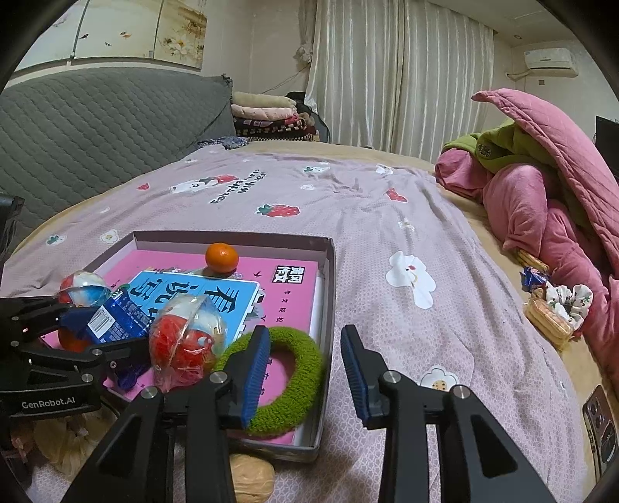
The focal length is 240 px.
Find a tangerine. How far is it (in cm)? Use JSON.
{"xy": [221, 257], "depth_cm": 24.0}
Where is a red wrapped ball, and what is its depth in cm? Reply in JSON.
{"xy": [185, 341], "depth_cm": 11.9}
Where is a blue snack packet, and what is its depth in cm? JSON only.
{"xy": [115, 315], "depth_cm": 13.9}
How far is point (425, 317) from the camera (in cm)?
21.3
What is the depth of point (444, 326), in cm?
20.2
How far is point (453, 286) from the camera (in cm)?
25.3
